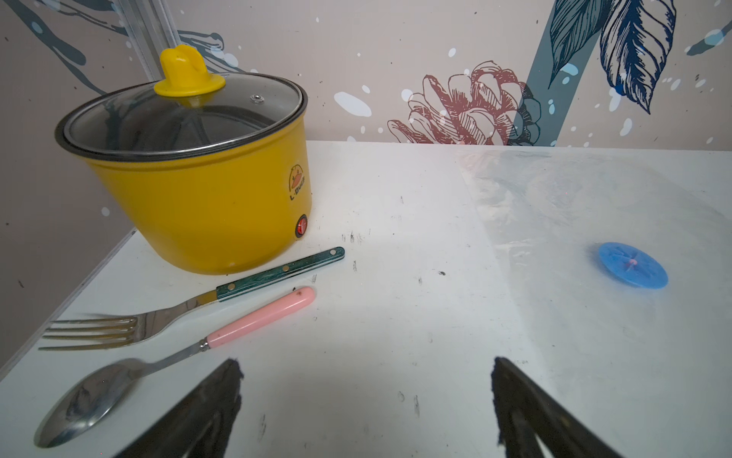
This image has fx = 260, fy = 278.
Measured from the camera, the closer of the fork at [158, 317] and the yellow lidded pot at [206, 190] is the yellow lidded pot.
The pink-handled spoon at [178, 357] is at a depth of 18.8 cm.
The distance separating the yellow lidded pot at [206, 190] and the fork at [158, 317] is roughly 11.5 cm.
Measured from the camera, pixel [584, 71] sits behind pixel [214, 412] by 32.4 cm.
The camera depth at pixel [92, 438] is 15.5 cm.
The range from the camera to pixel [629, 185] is 35.9 cm.
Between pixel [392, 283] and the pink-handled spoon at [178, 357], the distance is 17.5 cm.
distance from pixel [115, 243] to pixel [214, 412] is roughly 36.3 cm
